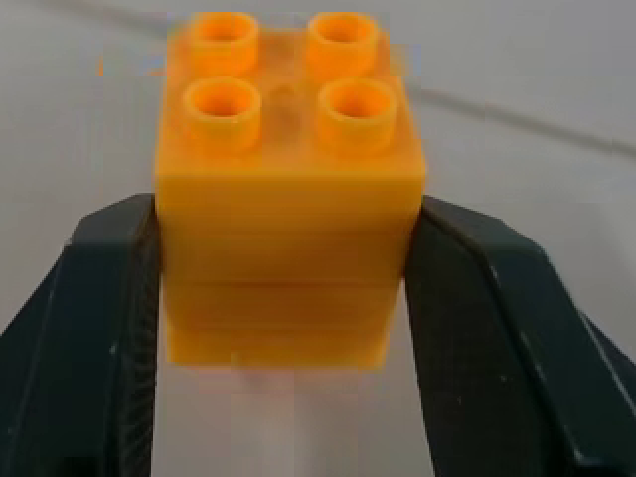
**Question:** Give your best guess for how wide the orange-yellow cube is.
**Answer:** Around 30 mm

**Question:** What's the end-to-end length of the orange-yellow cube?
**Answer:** Around 45 mm

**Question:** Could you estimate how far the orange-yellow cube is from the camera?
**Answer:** Around 87 mm

